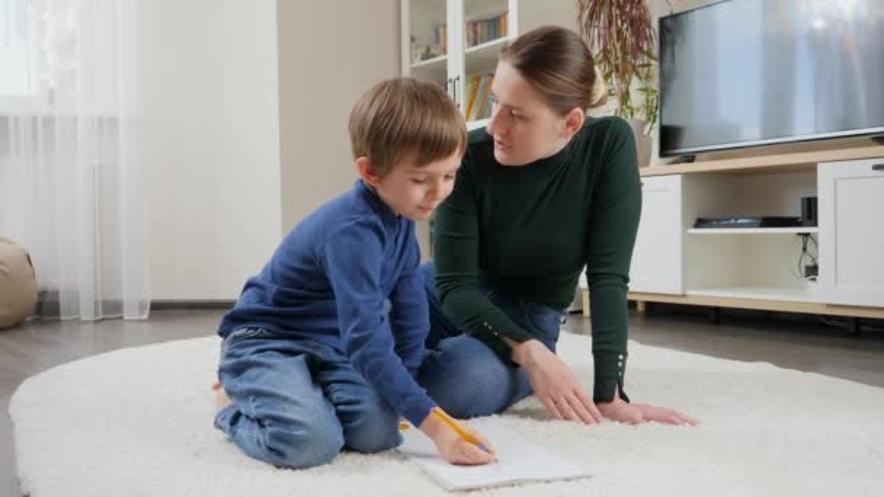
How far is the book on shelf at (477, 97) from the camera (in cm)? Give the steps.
Edges: (480, 74), (476, 120)
True size ≈ 19.6 cm
Apparent size = sqrt((480 - 476)^2 + (120 - 74)^2) = 46 px
Focal length ≈ 780 px
Depth = focal length * true size / apparent size = 780 * 19.6 / 46 = 332.3 cm
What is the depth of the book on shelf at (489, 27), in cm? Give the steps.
Edges: (465, 35), (507, 24)
True size ≈ 18.0 cm
Apparent size = sqrt((507 - 465)^2 + (35 - 24)^2) = 43 px
Depth = focal length * true size / apparent size = 780 * 18.0 / 43 = 326.5 cm
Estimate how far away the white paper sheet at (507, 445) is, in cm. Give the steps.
Edges: (401, 430), (588, 476)
True size ≈ 24.4 cm
Apparent size = sqrt((588 - 401)^2 + (476 - 430)^2) = 193 px
Depth = focal length * true size / apparent size = 780 * 24.4 / 193 = 98.6 cm
